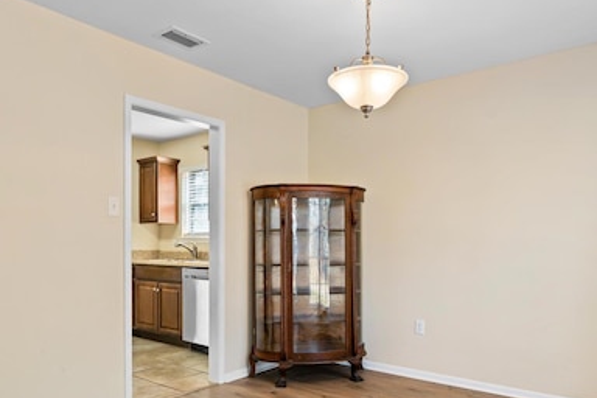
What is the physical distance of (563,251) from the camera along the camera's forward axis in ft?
11.3

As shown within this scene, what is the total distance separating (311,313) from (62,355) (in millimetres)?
1908

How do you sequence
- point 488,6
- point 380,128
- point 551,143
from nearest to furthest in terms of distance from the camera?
1. point 488,6
2. point 551,143
3. point 380,128

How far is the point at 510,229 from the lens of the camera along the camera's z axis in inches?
145

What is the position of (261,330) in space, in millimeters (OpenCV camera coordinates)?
(-301, 1076, 3984)

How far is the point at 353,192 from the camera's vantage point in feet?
13.6

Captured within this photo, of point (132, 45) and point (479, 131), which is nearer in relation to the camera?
point (132, 45)

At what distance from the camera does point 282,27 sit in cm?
311

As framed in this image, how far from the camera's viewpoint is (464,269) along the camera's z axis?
388 cm

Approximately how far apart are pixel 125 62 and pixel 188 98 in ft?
1.82

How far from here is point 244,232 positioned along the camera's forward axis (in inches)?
164

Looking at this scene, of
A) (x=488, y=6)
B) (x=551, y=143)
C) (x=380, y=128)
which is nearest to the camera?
(x=488, y=6)

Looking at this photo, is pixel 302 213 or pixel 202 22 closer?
pixel 202 22

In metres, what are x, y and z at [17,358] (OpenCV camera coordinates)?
(-1.54, 0.87, 2.60)

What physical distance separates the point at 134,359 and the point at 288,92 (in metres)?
2.86

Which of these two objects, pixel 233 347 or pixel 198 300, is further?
pixel 198 300

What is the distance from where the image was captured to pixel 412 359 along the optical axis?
13.4 feet

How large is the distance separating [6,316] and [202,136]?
3.64 m

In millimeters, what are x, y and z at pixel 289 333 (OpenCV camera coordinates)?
(-71, 1072, 3889)

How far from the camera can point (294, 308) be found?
394cm

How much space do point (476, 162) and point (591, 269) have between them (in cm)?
108

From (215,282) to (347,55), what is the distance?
197cm

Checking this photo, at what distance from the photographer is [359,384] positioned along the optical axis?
3.84 metres
